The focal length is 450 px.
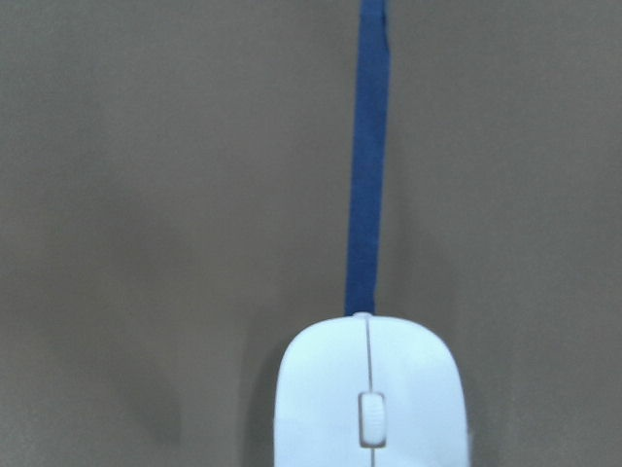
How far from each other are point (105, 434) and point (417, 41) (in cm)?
16.7

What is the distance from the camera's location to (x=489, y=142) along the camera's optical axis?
5.63 inches

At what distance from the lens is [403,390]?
12.5 centimetres

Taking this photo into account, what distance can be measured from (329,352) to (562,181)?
0.093 meters

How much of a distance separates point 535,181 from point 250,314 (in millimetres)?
103

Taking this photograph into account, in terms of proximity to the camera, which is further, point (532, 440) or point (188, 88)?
point (532, 440)

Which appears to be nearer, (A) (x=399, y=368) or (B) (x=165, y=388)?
(A) (x=399, y=368)

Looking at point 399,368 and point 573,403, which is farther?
point 573,403

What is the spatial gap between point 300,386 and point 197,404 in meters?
0.052

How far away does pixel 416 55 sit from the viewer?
0.139 metres

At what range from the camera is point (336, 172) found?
0.474 feet

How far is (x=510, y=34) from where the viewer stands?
13.8 cm

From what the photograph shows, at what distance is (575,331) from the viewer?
154mm

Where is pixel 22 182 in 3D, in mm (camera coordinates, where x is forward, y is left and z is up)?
(145, 93, 17)

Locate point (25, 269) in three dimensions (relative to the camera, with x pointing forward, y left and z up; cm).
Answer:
(14.9, 9.4, -1.1)

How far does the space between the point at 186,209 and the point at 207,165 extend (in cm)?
1.6

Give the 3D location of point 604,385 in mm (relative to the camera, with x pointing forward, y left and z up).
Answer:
(157, -103, -53)

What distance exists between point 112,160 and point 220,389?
0.277ft

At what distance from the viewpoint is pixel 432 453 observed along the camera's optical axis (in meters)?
0.123

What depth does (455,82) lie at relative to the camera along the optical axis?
140 millimetres

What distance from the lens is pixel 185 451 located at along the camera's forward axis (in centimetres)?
15.9
